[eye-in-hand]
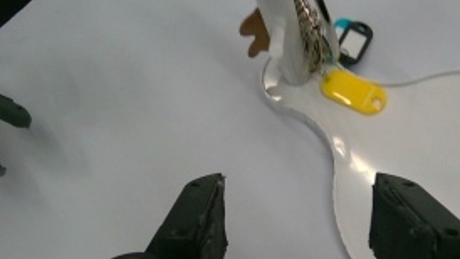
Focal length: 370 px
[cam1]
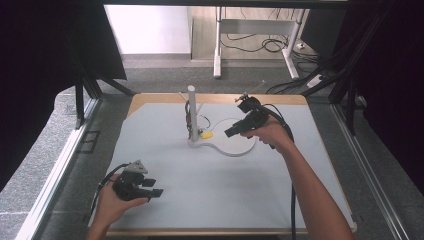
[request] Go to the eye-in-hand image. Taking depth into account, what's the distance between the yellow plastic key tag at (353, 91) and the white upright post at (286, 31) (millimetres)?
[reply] 74
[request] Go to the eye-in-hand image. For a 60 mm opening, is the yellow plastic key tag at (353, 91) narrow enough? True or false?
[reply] true
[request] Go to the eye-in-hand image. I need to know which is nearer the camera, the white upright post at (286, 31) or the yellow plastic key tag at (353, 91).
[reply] white upright post
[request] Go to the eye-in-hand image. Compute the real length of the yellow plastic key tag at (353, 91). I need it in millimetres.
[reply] 48
